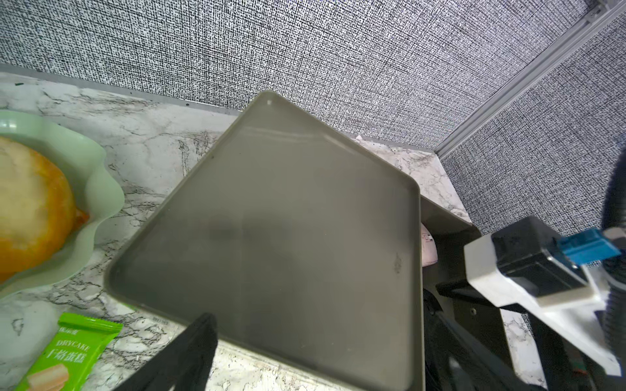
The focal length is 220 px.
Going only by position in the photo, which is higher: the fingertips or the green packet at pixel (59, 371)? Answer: The fingertips
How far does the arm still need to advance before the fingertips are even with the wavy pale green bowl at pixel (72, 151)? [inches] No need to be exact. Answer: 8 in
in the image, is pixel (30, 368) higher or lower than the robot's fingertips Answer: Lower
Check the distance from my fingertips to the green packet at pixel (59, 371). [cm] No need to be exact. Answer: 29 cm
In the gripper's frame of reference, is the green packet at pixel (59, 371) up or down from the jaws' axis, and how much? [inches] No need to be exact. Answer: Down 6 in
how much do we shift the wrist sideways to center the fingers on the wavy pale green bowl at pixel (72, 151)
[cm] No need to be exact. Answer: Left 30 cm
